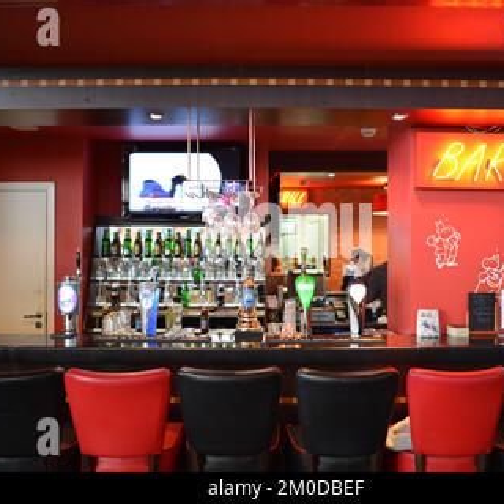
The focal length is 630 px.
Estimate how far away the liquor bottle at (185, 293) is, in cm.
664.8
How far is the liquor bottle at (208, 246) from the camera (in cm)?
684.8
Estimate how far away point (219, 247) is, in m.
6.871
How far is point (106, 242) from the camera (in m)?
6.926
